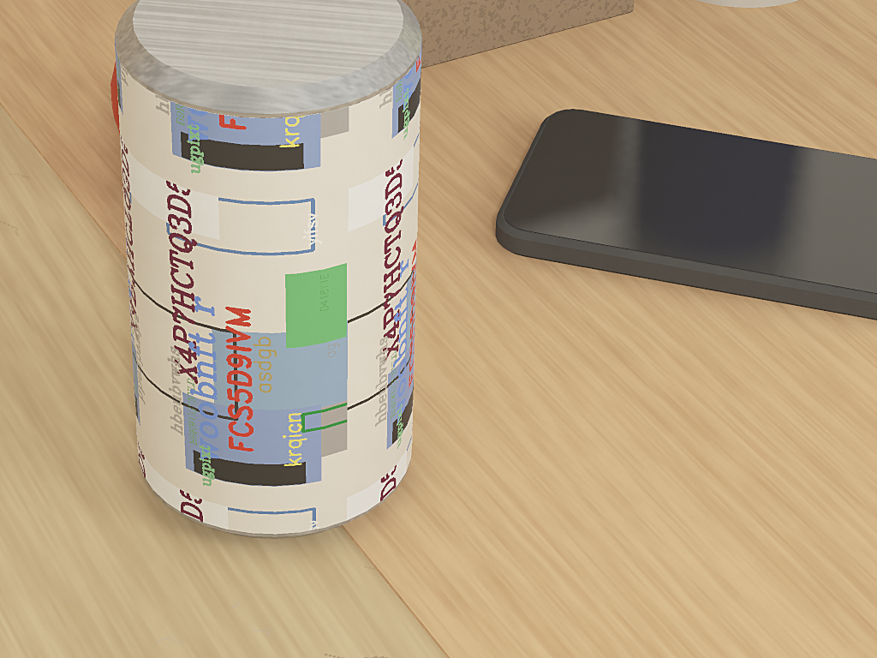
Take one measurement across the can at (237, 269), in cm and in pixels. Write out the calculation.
True size ≈ 6.4 cm
Opposite edges: (128, 269), (415, 269)
Size in the image = 415 - 128 = 287 px
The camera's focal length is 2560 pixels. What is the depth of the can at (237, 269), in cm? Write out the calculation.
Distance from the camera = focal length * true size / size in the image = 2560 * 6.4 / 287 = 57.1 cm
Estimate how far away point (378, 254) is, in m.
0.559
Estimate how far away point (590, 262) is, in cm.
68.8
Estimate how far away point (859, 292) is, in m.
0.671
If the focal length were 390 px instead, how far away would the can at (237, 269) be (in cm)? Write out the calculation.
Distance from the camera = focal length * true size / size in the image = 390 * 6.4 / 287 = 8.7 cm
